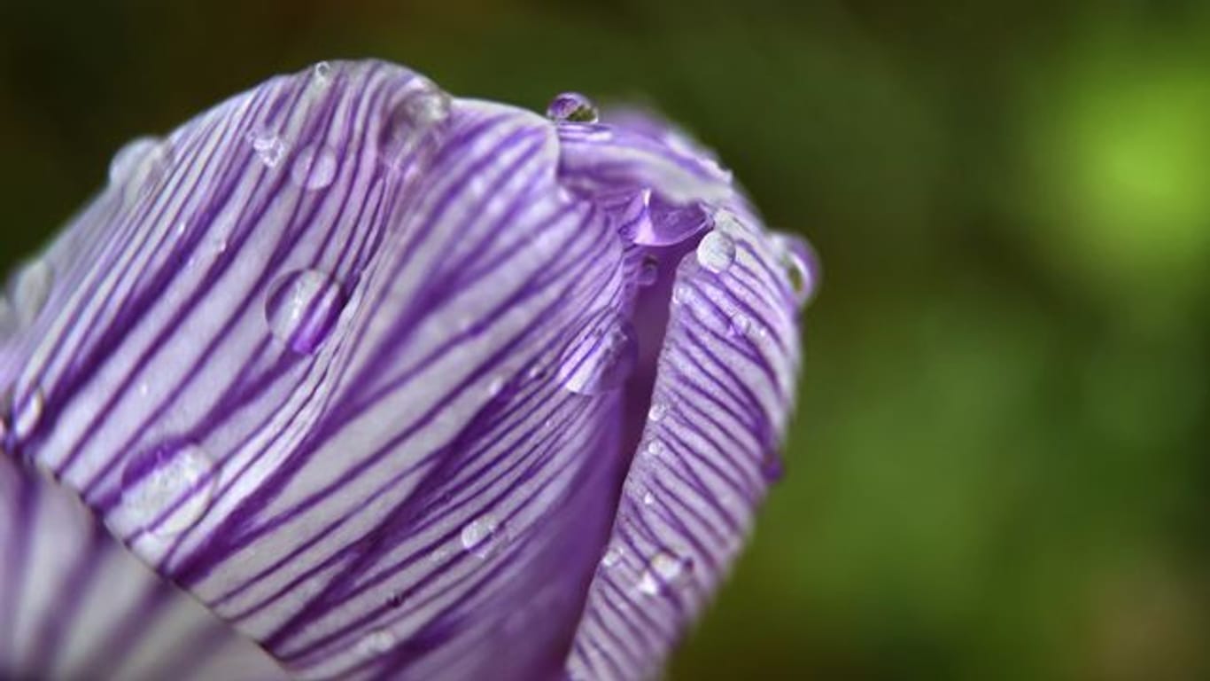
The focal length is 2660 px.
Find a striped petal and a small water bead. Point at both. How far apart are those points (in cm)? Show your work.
Striped petal: at (698, 446), depth ≈ 7.7 cm
Small water bead: at (169, 488), depth ≈ 7.4 cm
Difference in the image plane ≈ 1.5 cm
Depth difference = 7.7 − 7.4 = 0.3 cm
Straight-line distance = √(difference in the image plane² + depth difference²) = √(1.5² + 0.3²) = 1.5 cm
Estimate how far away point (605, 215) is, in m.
0.073
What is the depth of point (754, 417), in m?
0.080
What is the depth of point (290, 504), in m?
0.074
